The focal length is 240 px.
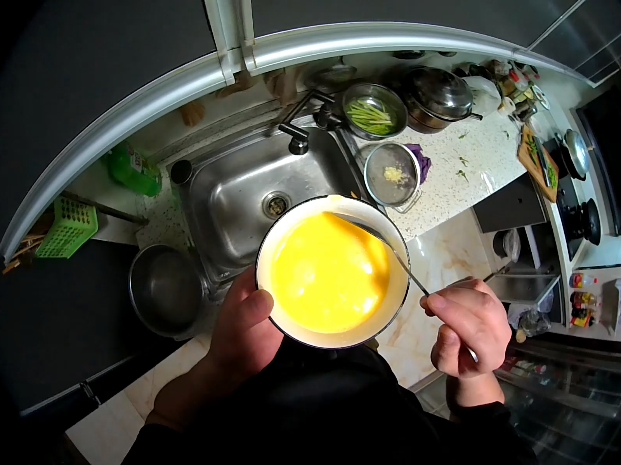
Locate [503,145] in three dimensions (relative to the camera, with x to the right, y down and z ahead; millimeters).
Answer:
(914, -415, 806)

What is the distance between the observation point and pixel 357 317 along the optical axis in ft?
0.630

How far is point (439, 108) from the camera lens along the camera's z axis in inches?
24.07

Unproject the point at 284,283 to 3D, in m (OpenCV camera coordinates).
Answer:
(-0.021, 0.041, 0.193)

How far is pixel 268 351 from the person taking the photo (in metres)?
0.226

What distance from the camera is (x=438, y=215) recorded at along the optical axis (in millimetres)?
734

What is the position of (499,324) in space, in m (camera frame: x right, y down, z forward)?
(0.144, 0.074, 0.132)

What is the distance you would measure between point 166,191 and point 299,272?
67.9 centimetres

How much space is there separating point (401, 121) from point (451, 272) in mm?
1216

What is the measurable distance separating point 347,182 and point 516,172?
83.7cm

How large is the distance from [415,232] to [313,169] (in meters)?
0.444

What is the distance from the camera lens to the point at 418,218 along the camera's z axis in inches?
28.47

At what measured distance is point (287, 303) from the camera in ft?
0.623

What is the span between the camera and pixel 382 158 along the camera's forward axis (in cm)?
71.6

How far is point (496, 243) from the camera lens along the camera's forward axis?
1449mm

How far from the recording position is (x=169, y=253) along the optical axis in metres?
0.641
